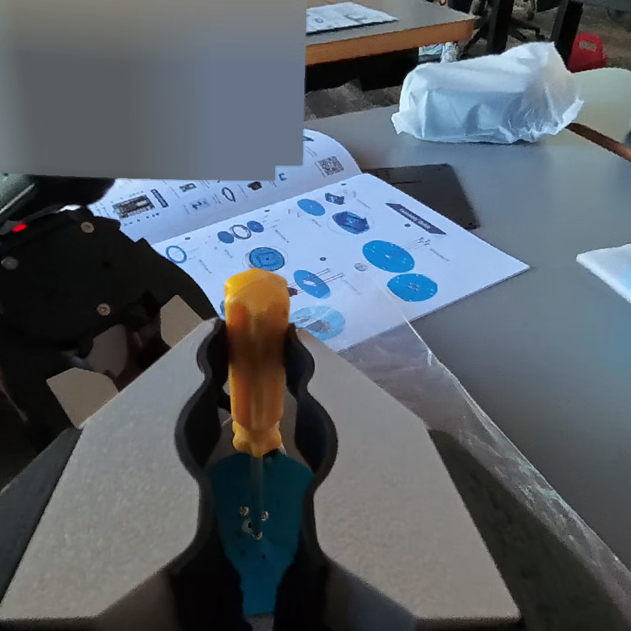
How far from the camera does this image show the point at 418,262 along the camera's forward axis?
409mm

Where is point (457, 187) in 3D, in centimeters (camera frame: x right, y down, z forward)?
(12.9, -11.3, 50.8)

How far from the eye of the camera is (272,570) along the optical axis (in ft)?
0.687

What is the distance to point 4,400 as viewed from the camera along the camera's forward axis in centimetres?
29.4

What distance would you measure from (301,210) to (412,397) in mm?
244

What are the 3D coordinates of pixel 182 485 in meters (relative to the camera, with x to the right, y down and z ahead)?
(-0.022, 0.028, 0.078)

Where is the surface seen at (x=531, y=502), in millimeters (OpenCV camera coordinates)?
(101, 91, 239)

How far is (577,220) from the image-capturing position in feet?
1.471

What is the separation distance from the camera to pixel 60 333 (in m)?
0.207

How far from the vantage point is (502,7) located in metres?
2.624

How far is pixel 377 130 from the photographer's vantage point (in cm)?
64.1

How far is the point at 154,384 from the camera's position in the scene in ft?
0.339

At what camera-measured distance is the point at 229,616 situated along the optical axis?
19.5 centimetres
